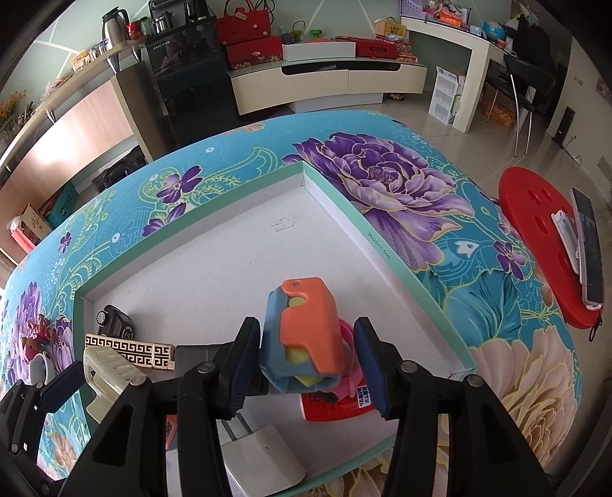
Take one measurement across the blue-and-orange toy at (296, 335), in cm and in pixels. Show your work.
Physical size ≈ 4.0 cm
Endpoints: (262, 339), (340, 331)
Size in pixels = sqrt((340 - 262)^2 + (339 - 331)^2) = 78 px
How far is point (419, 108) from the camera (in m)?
1.293
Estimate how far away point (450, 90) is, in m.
0.958
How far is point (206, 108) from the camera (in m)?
0.901
